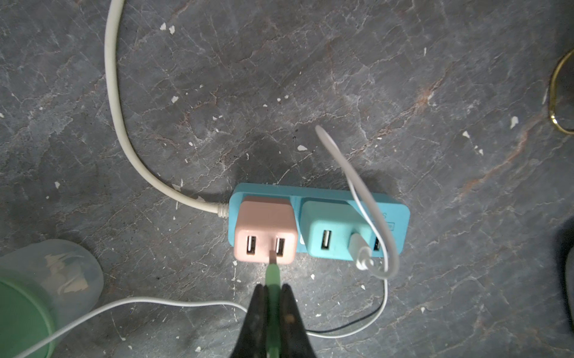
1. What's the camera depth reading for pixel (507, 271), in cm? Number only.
23.2
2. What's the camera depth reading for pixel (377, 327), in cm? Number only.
23.8
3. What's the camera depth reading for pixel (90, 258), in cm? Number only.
19.9
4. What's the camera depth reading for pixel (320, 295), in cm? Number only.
22.6
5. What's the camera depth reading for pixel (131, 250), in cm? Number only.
20.6
